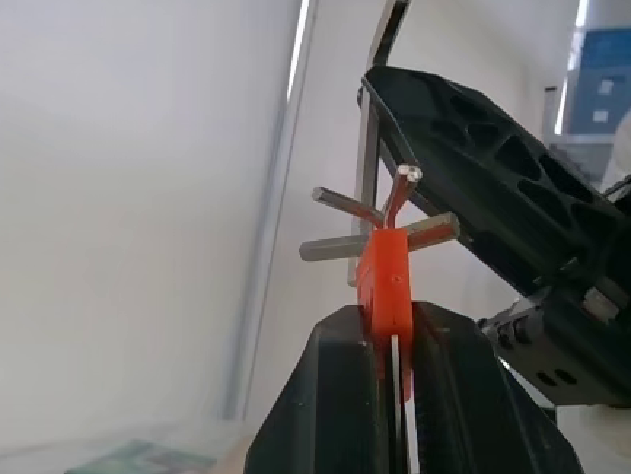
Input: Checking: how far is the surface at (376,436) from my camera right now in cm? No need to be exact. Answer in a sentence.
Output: The depth of the surface at (376,436) is 6 cm.
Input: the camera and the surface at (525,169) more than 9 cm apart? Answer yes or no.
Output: Yes
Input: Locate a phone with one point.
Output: I don't see any phone in this image.
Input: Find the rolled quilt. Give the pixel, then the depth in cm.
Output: The camera can't see the rolled quilt from here.
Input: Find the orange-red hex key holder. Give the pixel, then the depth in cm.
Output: (381,283), 9 cm
